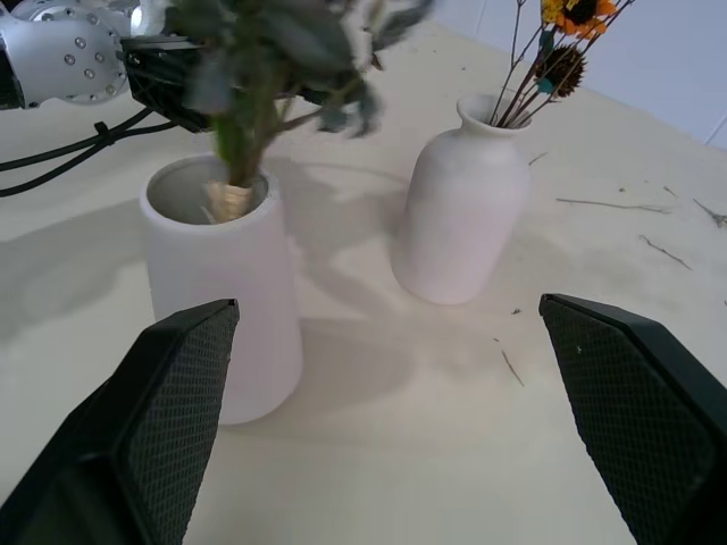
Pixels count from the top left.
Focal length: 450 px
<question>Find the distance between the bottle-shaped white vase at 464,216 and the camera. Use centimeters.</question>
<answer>around 28.7 cm</answer>
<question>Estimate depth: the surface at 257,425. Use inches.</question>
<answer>around 10.2 in</answer>
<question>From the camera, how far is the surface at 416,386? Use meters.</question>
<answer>around 0.294 m</answer>
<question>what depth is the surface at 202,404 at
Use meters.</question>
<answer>around 0.079 m</answer>
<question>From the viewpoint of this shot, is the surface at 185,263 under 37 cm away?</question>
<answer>yes</answer>
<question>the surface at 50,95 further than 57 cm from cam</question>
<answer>no</answer>
